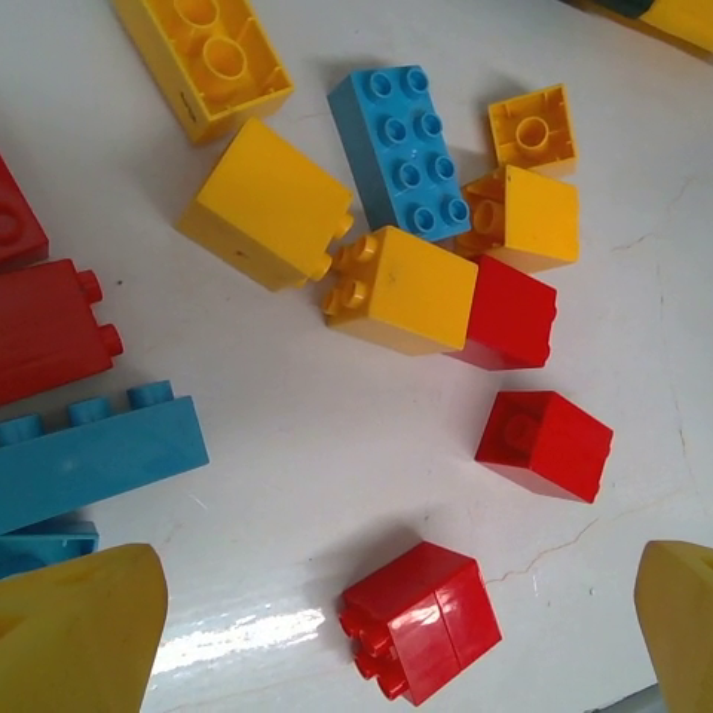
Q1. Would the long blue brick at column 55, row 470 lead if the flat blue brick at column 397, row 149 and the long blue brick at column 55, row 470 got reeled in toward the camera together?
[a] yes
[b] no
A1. a

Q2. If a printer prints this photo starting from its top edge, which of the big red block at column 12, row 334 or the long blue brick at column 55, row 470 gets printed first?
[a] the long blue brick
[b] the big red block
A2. b

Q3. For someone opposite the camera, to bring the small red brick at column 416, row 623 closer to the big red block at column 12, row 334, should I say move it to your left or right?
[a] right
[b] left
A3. a

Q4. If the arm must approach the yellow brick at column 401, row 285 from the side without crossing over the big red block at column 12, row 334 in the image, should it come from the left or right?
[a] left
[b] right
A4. b

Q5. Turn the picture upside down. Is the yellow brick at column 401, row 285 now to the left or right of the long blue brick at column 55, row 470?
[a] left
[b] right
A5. a

